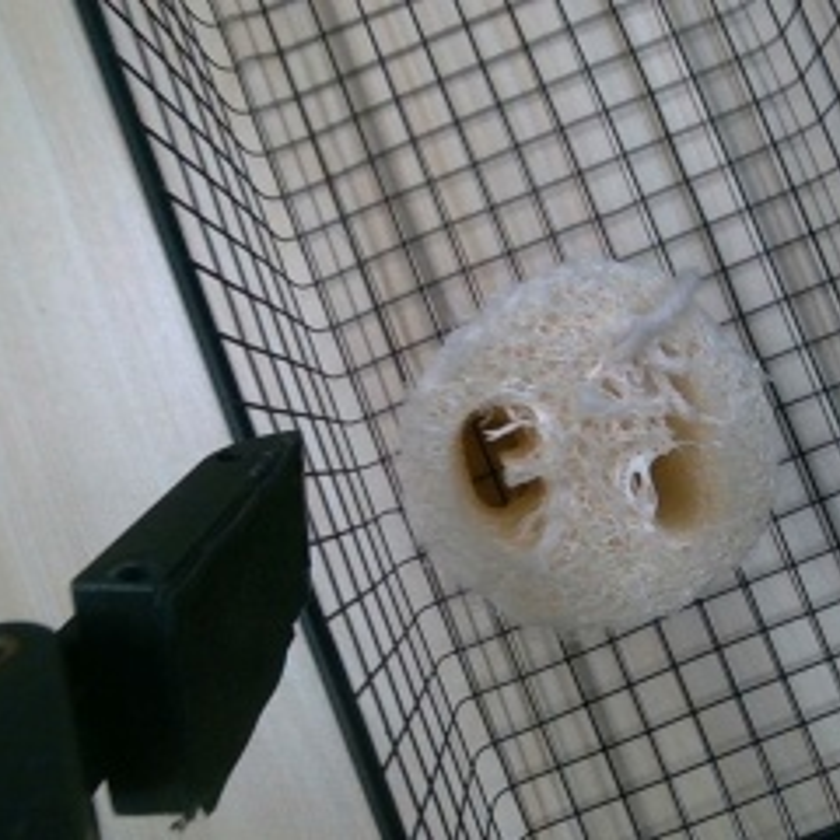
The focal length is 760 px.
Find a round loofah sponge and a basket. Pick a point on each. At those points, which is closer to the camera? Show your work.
Round loofah sponge: pixel (586, 453), depth: about 12.3 cm
Basket: pixel (397, 152), depth: about 20.9 cm
Compare the depths: 12.3 < 20.9
Closer to the camera: round loofah sponge
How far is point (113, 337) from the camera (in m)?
0.210
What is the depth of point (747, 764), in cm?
19.9
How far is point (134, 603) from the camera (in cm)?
6.2
